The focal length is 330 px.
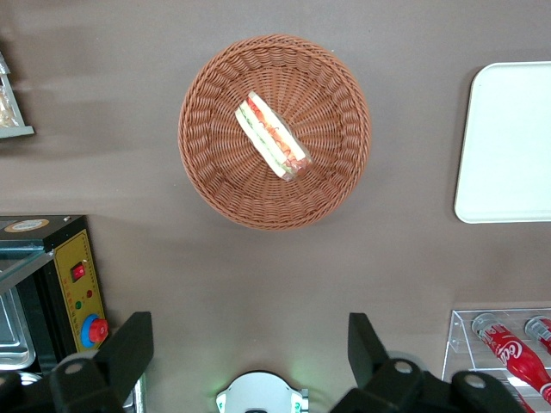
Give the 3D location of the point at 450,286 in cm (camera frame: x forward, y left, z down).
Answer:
(64.8, -33.7, 14.7)

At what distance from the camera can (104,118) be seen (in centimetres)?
55.5

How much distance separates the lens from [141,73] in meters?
0.533

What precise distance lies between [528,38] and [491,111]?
0.112 m

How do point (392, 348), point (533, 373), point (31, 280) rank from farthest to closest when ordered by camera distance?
point (392, 348)
point (533, 373)
point (31, 280)

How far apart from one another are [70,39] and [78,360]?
0.579 m

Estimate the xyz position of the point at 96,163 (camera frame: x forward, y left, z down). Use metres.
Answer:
(0.579, 0.315, -0.082)

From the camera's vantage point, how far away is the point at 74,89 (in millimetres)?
540

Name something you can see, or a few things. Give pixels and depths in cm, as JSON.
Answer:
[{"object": "sandwich", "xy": [273, 137], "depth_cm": 46.3}, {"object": "cream-white tray", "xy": [508, 146], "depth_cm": 56.1}, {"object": "round reddish-brown wicker basket", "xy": [216, 172], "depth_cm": 56.5}, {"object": "yellow panel", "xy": [78, 285], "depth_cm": 57.1}]

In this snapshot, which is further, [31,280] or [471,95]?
[471,95]

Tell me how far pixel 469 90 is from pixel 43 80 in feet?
2.261

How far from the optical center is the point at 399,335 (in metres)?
0.686

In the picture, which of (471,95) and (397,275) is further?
(397,275)

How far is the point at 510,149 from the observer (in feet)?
1.847

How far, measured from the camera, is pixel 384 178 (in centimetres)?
58.3

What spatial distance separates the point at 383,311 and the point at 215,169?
431mm

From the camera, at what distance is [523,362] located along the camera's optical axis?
21.51 inches

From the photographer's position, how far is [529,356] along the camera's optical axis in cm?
55.1
